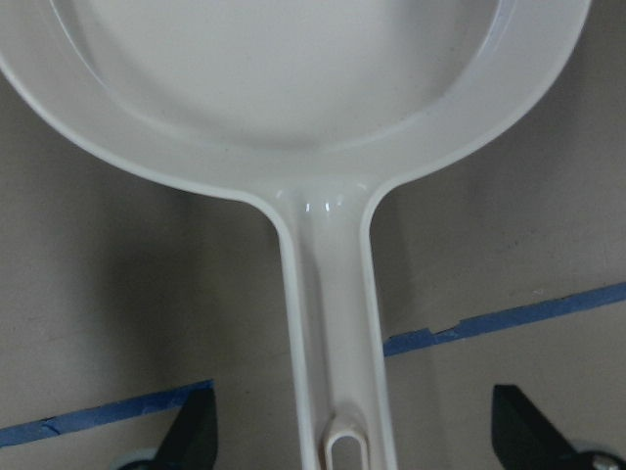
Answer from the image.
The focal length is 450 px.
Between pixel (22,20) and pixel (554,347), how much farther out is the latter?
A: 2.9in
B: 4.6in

A

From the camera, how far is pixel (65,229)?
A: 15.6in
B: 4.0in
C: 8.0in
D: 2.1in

C

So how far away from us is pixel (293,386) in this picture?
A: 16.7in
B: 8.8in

B

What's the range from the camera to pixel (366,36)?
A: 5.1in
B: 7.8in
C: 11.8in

B

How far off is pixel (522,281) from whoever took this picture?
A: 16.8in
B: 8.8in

B

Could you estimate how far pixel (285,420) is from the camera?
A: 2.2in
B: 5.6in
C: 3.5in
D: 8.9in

D

